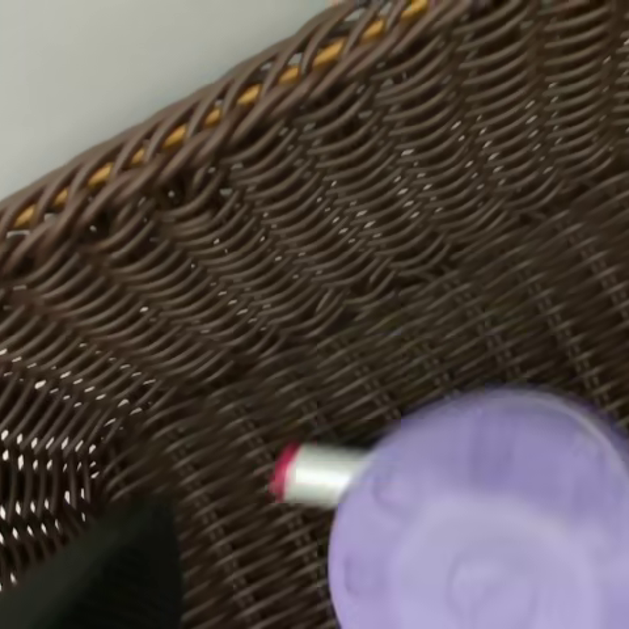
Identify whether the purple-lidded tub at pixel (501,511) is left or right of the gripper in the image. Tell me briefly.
That's right.
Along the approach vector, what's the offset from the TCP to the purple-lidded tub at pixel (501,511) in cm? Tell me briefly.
Around 4.7 centimeters forward.
